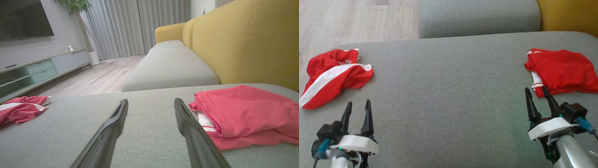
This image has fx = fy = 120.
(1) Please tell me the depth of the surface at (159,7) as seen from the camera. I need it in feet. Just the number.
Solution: 10.2
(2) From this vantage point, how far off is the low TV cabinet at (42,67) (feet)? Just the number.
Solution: 6.1
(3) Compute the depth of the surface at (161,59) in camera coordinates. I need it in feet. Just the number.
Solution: 3.1
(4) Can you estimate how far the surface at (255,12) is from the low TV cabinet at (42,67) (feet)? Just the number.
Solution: 8.6
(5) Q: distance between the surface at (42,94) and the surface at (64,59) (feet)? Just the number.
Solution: 2.8
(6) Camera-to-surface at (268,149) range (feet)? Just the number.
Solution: 0.6
